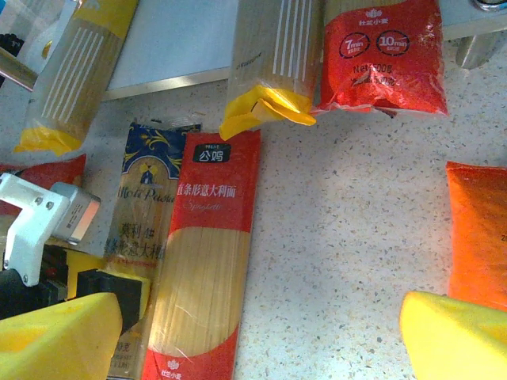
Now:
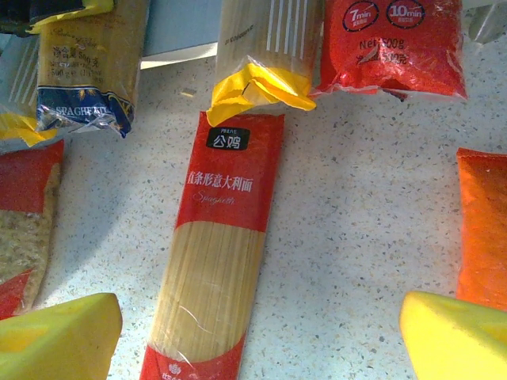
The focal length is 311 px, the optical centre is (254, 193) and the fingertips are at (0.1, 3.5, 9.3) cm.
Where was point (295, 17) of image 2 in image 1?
[297, 45]
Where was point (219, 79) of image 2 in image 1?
[231, 99]
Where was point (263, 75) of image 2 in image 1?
[269, 95]
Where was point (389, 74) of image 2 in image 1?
[380, 95]
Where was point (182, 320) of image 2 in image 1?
[179, 318]
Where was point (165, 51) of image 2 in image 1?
[183, 75]
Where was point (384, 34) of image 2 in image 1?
[375, 60]
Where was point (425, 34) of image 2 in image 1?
[410, 60]
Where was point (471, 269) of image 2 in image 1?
[460, 271]
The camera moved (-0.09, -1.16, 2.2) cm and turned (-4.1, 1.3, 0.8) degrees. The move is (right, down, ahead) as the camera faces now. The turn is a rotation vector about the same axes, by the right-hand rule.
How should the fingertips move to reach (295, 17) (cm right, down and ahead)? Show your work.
Same point in image 1: (297, 45)
Lens distortion: small
Corrected for the turn = (297, 45) rotated by (4.1, -1.3, -0.8) degrees = (289, 17)
Shift in x = 289 - 295 = -6 px, too small to triangulate
Estimated depth ≈ 20.1 cm
Right of the camera = (x - centre x) × depth / focal length = (295 - 254) × 20.1 / 311 = 2.6 cm
Down from the camera = (y - centre y) × depth / focal length = (17 - 193) × 20.1 / 311 = -11.4 cm
Offset = (right, down, depth) - fingertips = (2.6, -11.4, 20.1) - (0.1, 3.5, 9.3) = (2.5, -14.9, 10.8) cm
Between the fingers? no
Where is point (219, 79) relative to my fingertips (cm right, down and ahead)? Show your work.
Same point in image 1: (231, 99)
Lens distortion: small
Corrected for the turn = (231, 99) rotated by (4.1, -1.3, -0.8) degrees = (222, 74)
Shift in y = 74 - 79 = -5 px, too small to triangulate
Estimated depth ≈ 21.5 cm
Right of the camera = (x - centre x) × depth / focal length = (219 - 254) × 21.5 / 311 = -2.4 cm
Down from the camera = (y - centre y) × depth / focal length = (79 - 193) × 21.5 / 311 = -7.9 cm
Offset = (right, down, depth) - fingertips = (-2.4, -7.9, 21.5) - (0.1, 3.5, 9.3) = (-2.5, -11.4, 12.2) cm
Between the fingers? no
